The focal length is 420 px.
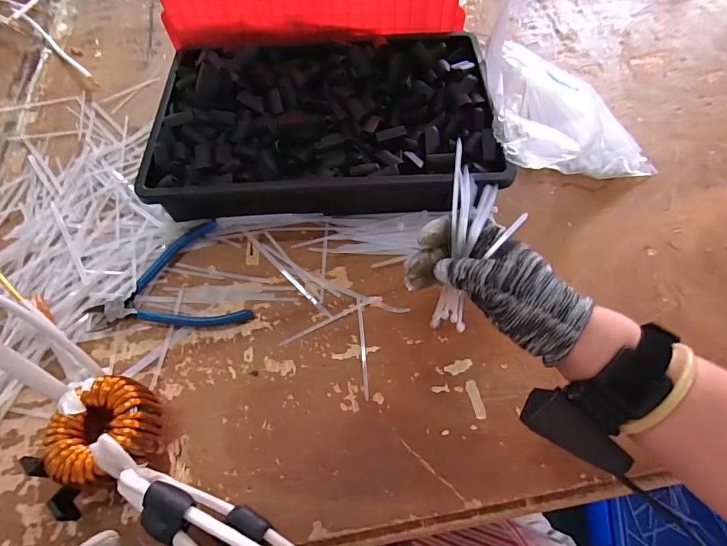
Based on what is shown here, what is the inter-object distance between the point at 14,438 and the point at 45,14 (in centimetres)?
67.5

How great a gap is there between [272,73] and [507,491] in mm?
515

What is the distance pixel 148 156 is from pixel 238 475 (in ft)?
1.05

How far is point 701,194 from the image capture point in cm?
46.4

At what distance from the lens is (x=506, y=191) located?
18.92 inches

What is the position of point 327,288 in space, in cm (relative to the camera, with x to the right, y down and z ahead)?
(-3.5, 1.5, 42.0)

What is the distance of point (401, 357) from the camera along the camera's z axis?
1.261 ft

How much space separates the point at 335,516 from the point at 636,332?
25.2 cm

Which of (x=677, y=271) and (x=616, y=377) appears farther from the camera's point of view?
(x=677, y=271)

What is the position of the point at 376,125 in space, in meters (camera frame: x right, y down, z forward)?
(0.014, -0.166, 0.477)

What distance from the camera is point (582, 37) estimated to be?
2.024 feet

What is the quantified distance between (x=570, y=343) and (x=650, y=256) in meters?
0.22

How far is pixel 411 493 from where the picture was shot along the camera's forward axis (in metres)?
0.33

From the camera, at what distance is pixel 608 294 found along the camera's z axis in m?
0.41

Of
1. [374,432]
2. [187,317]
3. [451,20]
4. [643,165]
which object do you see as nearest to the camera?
[374,432]

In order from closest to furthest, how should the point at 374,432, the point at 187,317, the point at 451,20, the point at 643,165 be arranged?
the point at 374,432 → the point at 187,317 → the point at 643,165 → the point at 451,20

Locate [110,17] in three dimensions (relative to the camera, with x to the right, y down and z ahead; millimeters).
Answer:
(-403, -405, 673)

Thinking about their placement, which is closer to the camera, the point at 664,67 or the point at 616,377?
the point at 616,377

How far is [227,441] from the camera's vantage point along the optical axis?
13.84 inches

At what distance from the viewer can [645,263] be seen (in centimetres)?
42.5

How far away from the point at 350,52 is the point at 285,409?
0.41m

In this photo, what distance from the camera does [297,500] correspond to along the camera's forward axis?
0.33 meters

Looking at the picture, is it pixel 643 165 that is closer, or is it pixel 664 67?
pixel 643 165
